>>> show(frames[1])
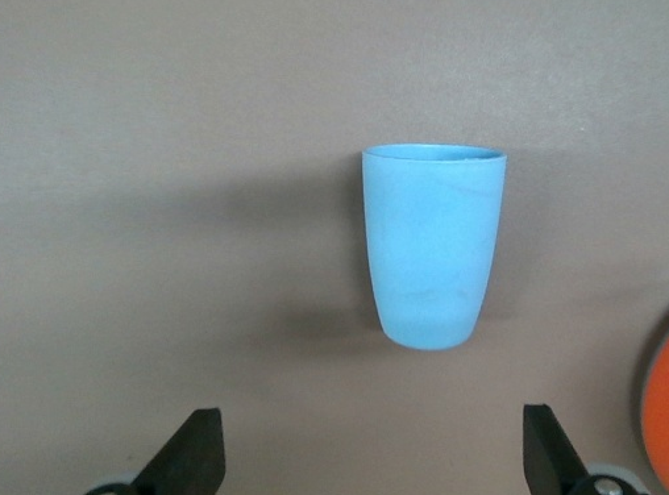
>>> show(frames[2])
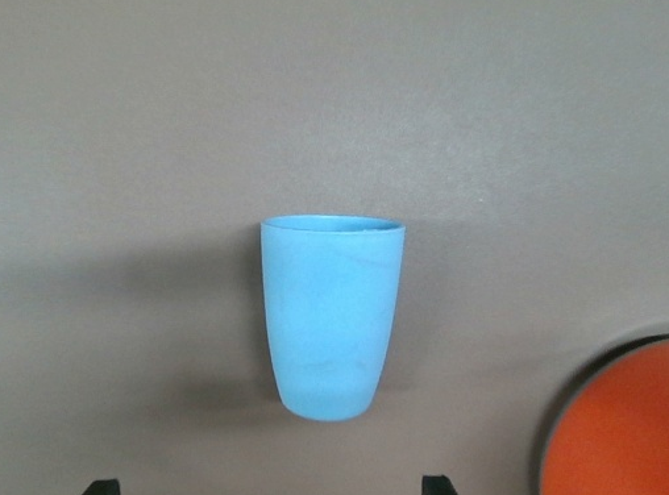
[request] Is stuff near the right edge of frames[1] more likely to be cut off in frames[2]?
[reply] no
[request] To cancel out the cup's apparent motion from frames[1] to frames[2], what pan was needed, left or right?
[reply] left
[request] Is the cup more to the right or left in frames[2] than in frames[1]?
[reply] left
